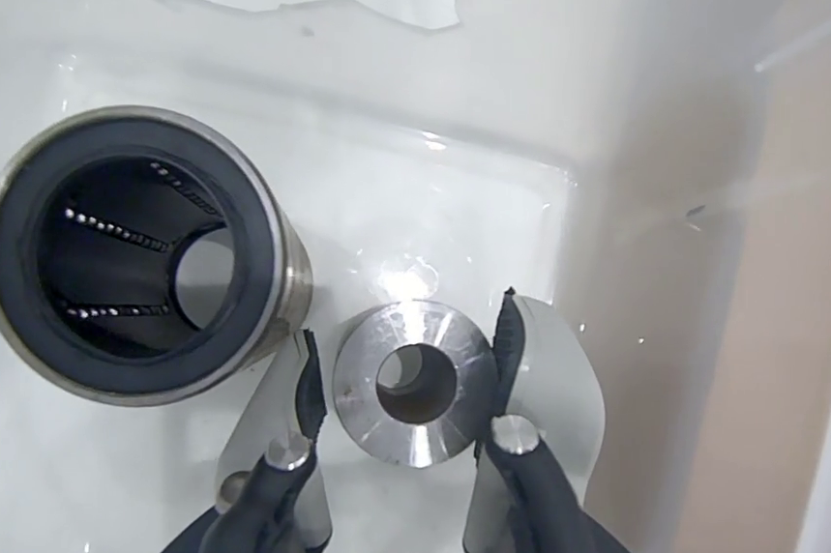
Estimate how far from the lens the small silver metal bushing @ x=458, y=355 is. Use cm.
10.3 cm.
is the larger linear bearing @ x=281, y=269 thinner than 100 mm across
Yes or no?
Yes.
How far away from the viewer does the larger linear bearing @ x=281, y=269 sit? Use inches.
3.3 in.
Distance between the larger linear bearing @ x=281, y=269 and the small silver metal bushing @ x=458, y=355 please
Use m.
0.042 m.
